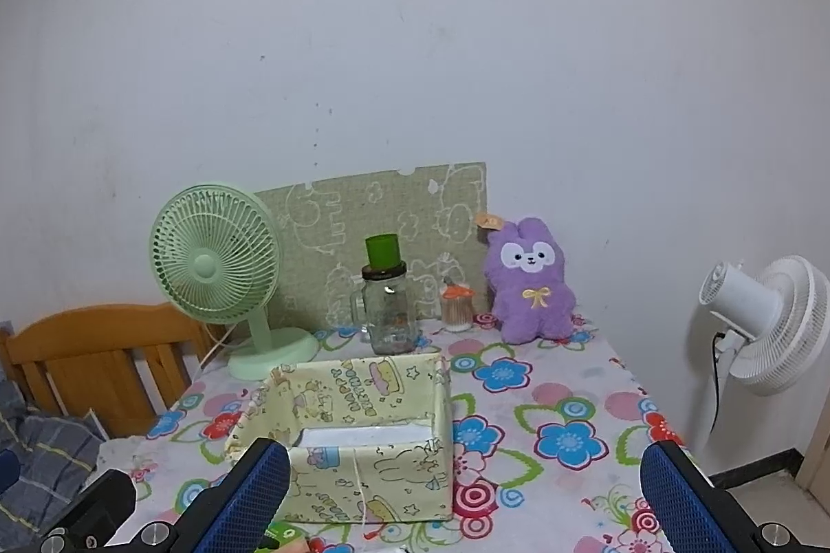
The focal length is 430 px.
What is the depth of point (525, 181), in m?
0.723
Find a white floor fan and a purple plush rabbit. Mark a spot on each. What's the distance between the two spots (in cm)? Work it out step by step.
White floor fan: at (778, 311), depth ~ 63.0 cm
Purple plush rabbit: at (534, 302), depth ~ 65.5 cm
Gap in the image plane ~ 47.5 cm
Depth gap = 65.5 - 63.0 = 2.5 cm
Total distance = sqrt(gap in the image plane**2 + depth gap**2) = sqrt(47.5**2 + 2.5**2) = 47.6 cm
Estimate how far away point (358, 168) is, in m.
0.693
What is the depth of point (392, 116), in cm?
66.3
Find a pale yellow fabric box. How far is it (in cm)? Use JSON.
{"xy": [404, 479], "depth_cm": 32.7}
